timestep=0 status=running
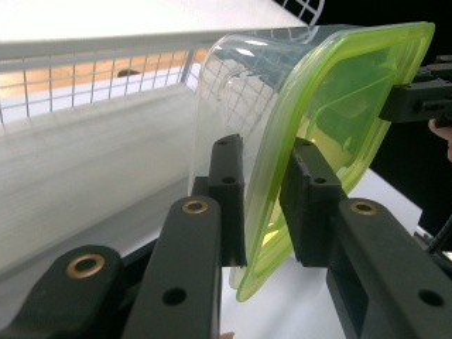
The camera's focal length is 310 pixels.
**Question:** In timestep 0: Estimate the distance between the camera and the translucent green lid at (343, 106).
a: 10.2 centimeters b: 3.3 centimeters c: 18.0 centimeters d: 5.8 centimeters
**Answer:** c

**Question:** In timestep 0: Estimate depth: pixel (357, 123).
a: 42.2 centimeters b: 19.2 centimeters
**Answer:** b

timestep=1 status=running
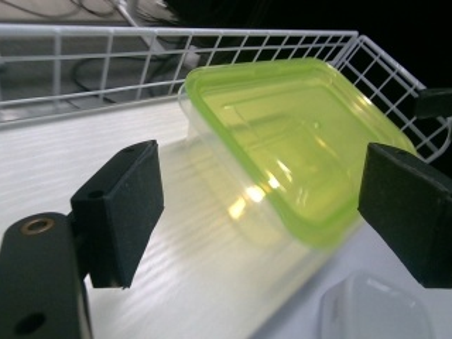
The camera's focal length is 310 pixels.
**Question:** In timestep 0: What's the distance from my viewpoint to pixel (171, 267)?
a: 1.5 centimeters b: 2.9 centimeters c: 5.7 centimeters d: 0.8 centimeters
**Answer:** c

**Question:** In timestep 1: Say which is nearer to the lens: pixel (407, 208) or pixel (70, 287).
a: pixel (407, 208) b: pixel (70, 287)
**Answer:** b

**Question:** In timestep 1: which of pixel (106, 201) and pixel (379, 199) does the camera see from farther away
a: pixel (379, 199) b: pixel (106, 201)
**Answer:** a

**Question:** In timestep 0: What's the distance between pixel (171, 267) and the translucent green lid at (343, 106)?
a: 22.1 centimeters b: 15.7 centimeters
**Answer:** b

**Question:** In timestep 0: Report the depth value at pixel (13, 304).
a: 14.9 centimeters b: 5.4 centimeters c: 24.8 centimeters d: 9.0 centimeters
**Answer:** c

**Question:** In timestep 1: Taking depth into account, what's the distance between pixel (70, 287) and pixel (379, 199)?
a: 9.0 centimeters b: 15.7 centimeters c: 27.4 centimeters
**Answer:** a

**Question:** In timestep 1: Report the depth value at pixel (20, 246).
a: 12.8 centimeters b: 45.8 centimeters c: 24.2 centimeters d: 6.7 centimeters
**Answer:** d

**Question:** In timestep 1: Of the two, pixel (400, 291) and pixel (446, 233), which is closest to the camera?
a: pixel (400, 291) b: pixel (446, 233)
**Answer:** b

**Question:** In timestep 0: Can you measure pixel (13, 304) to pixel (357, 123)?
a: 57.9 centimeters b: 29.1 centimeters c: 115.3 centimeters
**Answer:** b

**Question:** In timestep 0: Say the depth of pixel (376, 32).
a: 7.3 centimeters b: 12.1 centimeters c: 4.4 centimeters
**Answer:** b

